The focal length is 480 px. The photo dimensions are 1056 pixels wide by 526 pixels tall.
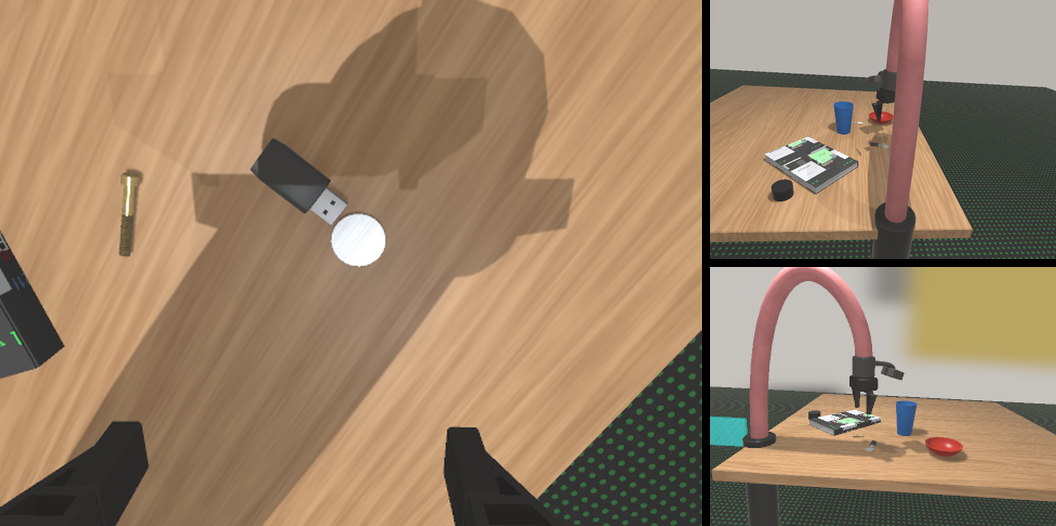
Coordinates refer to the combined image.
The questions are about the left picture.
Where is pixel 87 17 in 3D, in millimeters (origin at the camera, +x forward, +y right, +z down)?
(194, -106, -99)

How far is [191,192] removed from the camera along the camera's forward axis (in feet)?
0.706

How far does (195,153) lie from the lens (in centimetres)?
20.9

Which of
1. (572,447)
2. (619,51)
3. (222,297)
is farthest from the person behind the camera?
(572,447)

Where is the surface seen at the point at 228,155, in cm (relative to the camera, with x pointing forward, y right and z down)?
(20.9, -5.3, -4.7)

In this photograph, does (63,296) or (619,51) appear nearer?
(619,51)

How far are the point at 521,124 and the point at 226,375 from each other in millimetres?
182

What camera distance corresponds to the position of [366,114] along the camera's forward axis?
202 mm

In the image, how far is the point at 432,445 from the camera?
25.4 centimetres

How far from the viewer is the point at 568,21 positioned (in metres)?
0.189

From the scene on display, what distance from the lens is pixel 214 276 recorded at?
0.228m

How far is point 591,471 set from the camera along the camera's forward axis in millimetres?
1165

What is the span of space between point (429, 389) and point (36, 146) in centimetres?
21.4

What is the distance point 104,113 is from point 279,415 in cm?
16.5

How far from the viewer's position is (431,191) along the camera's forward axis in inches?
8.34

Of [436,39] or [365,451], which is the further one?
[365,451]

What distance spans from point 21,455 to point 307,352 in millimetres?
172
